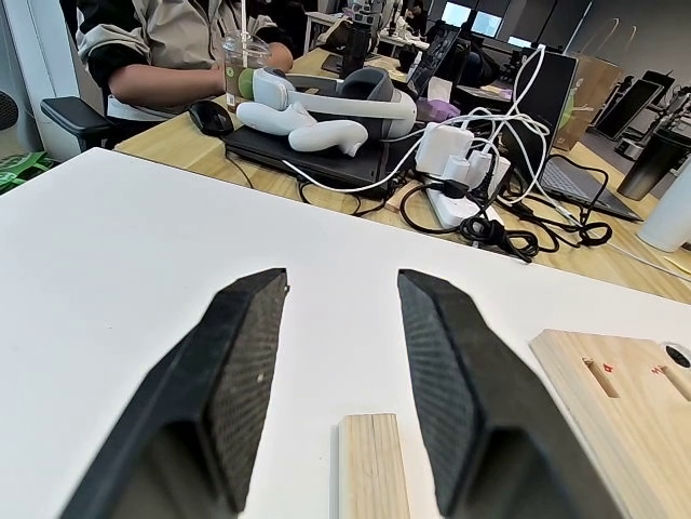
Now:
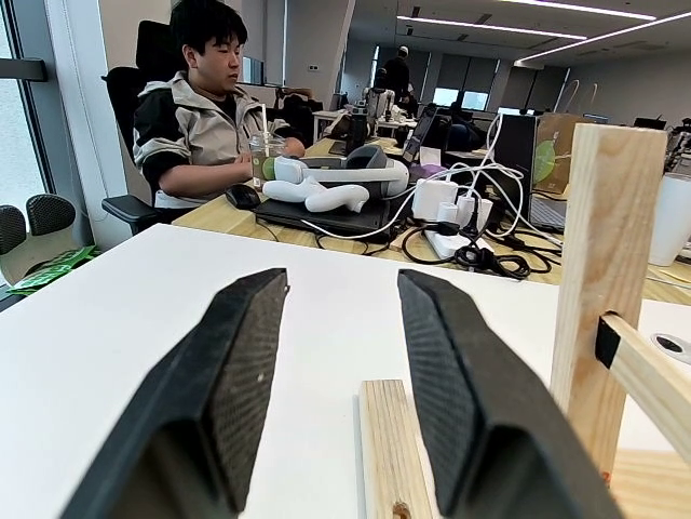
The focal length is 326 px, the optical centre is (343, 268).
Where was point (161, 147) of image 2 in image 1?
[111, 37]
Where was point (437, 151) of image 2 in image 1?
[448, 85]
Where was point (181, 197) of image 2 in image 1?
[138, 106]
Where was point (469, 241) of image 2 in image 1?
[477, 208]
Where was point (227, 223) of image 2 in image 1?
[189, 153]
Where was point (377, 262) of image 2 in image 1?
[370, 227]
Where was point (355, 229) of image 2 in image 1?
[347, 179]
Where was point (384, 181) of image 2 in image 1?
[387, 118]
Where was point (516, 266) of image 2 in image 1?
[525, 243]
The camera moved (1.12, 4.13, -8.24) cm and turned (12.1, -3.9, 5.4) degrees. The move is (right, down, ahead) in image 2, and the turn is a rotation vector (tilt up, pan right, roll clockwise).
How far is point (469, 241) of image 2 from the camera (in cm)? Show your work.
Same point in image 1: (477, 208)
Lens distortion: small
Without the rotation = (477, 208) rotated by (-12.1, 3.9, -5.4) degrees = (498, 263)
Disparity in x = 498 − 469 = 29 px
Pixels from centre = 498 − 343 = 155 px
Depth = (focal length × move right − pixels from centre × move ahead) / disparity = (326 × 1.12 − 155 × (-8.24)) / 29 = (365.12 − (-1277.2)) / 29 = 1642.32 / 29 = 56.6 cm
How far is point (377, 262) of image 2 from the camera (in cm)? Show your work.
Same point in image 1: (370, 227)
Lens distortion: small
Without the rotation = (370, 227) rotated by (-12.1, 3.9, -5.4) degrees = (392, 293)
Disparity in y = 293 − 262 = 31 px
Pixels from centre = 293 − 268 = 25 px
Depth = (focal length × move down − pixels from centre × move ahead) / disparity = (326 × 4.13 − 25 × (-8.24)) / 31 = (1346.38 − (-206)) / 31 = 1552.38 / 31 = 50.1 cm
